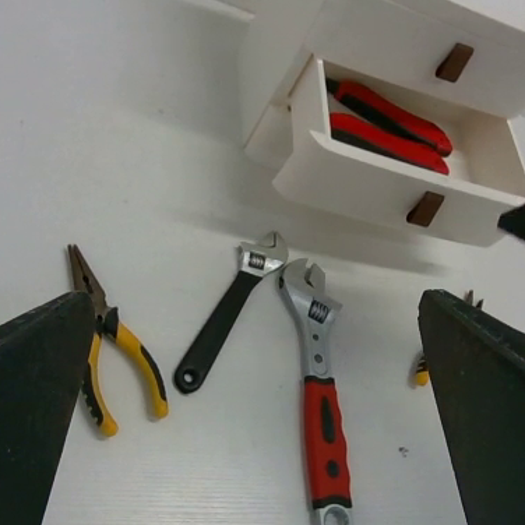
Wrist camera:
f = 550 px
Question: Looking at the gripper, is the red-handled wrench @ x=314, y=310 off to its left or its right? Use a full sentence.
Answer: To grasp the red-handled wrench @ x=314, y=310, the jaws have to slide right.

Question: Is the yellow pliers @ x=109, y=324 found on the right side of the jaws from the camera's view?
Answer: No

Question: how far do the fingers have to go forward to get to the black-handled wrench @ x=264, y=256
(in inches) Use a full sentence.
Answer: The remaining forward travel before the fingers are even with the black-handled wrench @ x=264, y=256 is 9.6 in.

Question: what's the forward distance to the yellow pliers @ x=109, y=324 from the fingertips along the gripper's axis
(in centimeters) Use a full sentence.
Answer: The approach depth from the fingertips to the yellow pliers @ x=109, y=324 is about 14.0 cm.

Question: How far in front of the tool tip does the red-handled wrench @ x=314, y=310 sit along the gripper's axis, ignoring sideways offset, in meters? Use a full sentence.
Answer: The forward offset of the red-handled wrench @ x=314, y=310 from the gripper's fingertips along the gripper's axis is 0.197 m.

